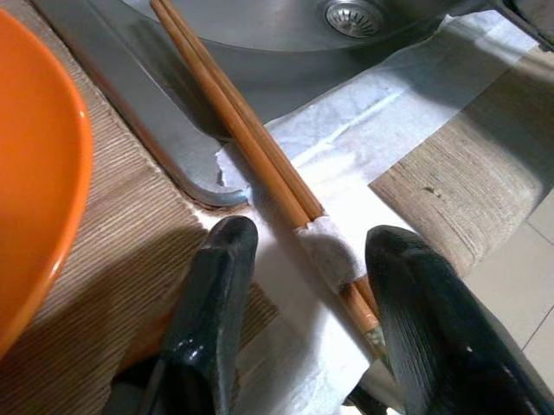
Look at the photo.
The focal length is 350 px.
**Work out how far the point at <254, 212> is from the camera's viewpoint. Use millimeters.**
About 127 millimeters from the camera.

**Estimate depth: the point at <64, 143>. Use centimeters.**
11 centimeters or so.

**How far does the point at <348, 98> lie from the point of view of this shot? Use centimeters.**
Roughly 16 centimeters.

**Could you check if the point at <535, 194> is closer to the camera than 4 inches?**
no

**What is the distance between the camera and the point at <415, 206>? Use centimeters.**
Maybe 14 centimeters.

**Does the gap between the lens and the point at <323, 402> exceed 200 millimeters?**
no

